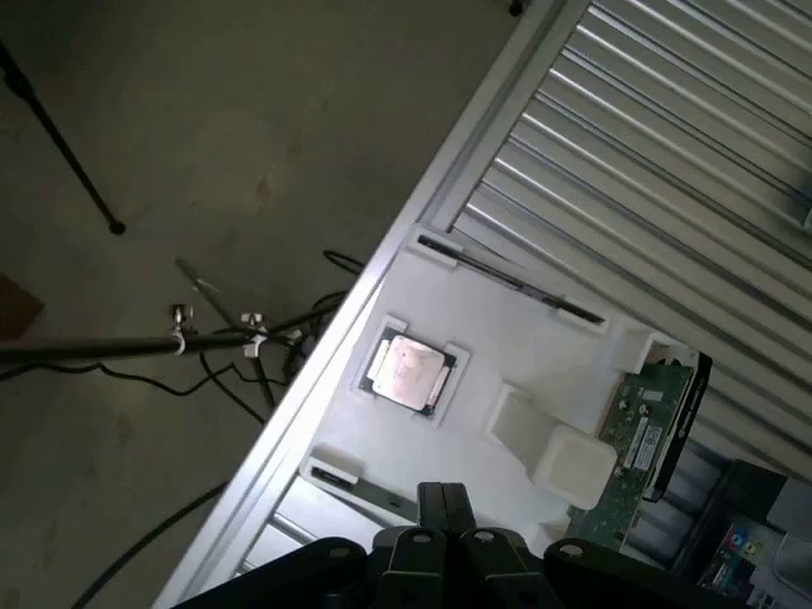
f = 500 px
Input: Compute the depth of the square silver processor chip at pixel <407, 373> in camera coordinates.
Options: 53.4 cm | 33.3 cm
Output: 33.3 cm
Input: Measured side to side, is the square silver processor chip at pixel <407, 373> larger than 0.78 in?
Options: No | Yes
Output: Yes
